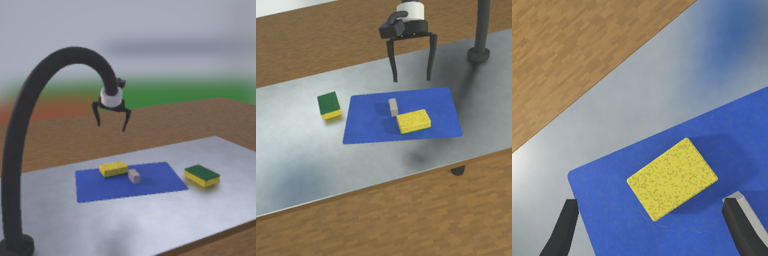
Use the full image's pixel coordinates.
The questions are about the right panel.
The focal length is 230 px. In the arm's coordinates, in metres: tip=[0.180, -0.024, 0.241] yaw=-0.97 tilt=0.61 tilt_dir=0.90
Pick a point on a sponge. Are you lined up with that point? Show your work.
Sponge: at (671, 179)
Spot straight below the gripper: (666, 171)
Error right in the image: about 0.005 m
Error up in the image: about -0.010 m
Image right, in the arm's axes = (cos(yaw), sin(yaw)) = (cos(-0.97), sin(-0.97)) = (0.565, -0.825)
Image up, in the arm's axes = (-sin(yaw), cos(yaw)) = (0.825, 0.565)
Move = error right * image right + error up * image up = 0.005 * (0.565, -0.825) + (-0.010) * (0.825, 0.565) = (-0.005, -0.010) m
New position = tip + move = (0.180, -0.024) + (-0.005, -0.010) = (0.175, -0.034) m
Length of the move = sqrt((-0.005)^2 + (-0.010)^2) = 0.011 m
Lined up (within 0.02 m)? 0.011 < 0.02, so yes
